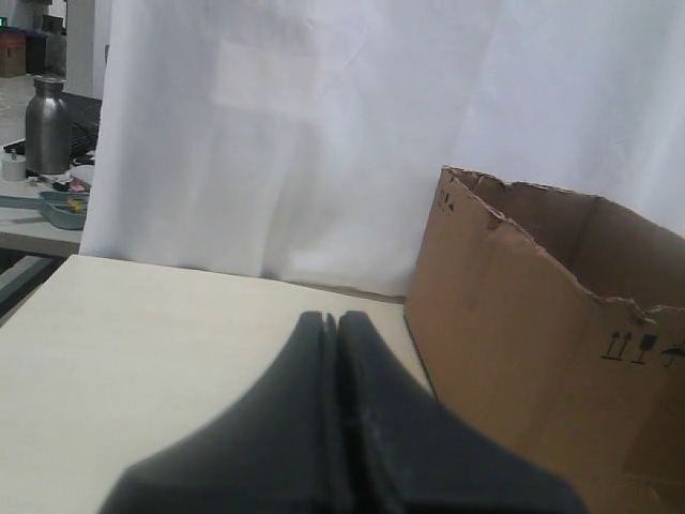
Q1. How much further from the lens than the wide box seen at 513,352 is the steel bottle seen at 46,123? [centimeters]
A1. 56

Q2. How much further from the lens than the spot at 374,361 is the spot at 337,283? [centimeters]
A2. 59

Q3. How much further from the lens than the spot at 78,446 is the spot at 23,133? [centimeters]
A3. 79

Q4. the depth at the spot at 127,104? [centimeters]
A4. 59

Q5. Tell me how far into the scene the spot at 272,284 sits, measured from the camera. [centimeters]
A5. 66

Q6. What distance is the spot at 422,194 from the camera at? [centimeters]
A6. 65

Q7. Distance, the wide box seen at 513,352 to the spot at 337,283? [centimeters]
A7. 33

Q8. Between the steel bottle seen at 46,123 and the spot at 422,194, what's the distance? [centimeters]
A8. 69

